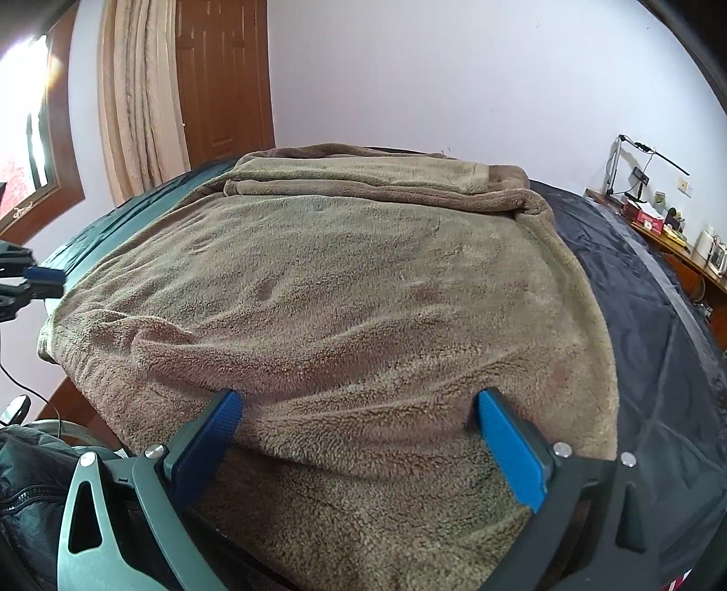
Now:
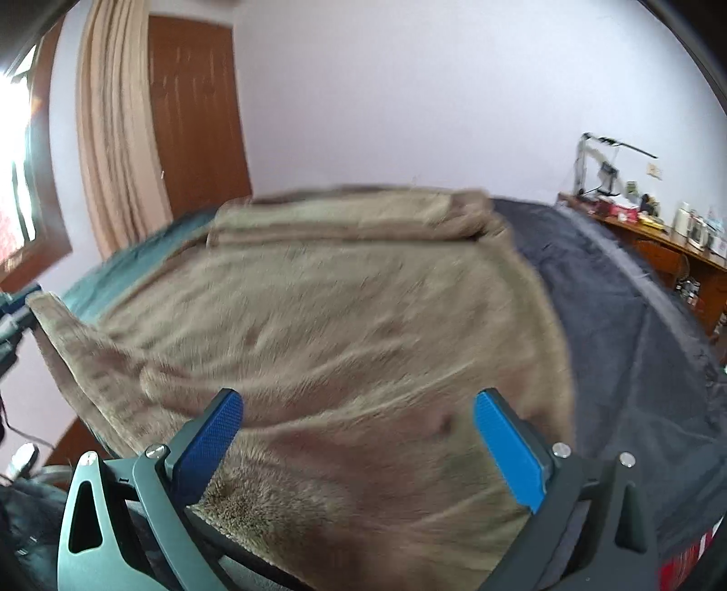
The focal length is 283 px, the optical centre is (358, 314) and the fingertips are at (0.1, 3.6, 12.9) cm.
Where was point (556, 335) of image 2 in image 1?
[602, 326]
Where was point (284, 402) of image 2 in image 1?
[301, 369]
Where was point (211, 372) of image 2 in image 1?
[216, 325]
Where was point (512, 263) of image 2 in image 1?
[554, 245]
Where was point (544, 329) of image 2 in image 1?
[589, 318]
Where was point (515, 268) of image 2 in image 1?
[557, 250]
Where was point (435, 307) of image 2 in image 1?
[473, 278]
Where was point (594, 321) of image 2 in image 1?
[626, 322]
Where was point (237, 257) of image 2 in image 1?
[256, 205]
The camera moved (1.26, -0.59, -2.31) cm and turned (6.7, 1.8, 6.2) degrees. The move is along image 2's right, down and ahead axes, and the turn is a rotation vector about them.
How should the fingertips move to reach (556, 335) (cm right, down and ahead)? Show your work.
In image 1: (602, 326)
Lens distortion: too large to triangulate
Depth ≈ 14.4 cm
Right of the camera ≈ 12.4 cm
Down from the camera ≈ 1.3 cm
From the fingertips = (right, down, depth) − fingertips = (12.4, 1.3, 14.4) − (0.1, 3.6, 12.9) = (12.3, -2.3, 1.5) cm
If I closed now, would that point be between the fingertips? no
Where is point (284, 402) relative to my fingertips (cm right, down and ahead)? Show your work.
In image 1: (301, 369)
Lens distortion: too large to triangulate
Depth ≈ 13.7 cm
Right of the camera ≈ -3.8 cm
Down from the camera ≈ 4.5 cm
From the fingertips = (right, down, depth) − fingertips = (-3.8, 4.5, 13.7) − (0.1, 3.6, 12.9) = (-3.9, 0.9, 0.8) cm
If I closed now, would that point be between the fingertips? maybe
